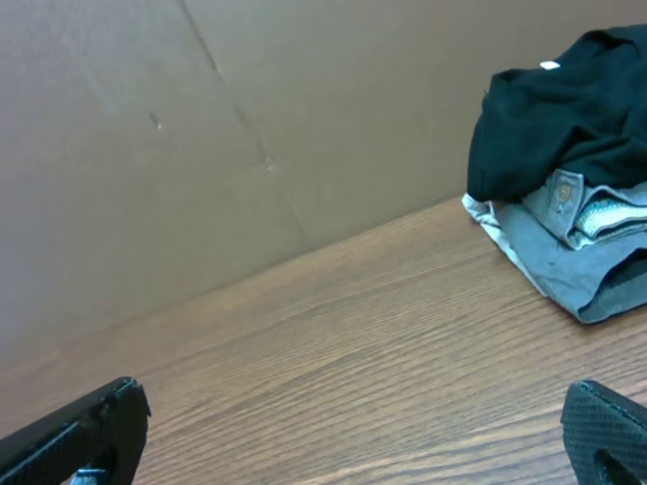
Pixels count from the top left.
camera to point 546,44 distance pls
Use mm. 533
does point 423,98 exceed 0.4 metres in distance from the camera yes
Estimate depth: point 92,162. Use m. 0.609
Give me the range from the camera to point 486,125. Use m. 0.390
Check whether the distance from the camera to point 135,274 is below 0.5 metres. no
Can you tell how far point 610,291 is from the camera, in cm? 30.7
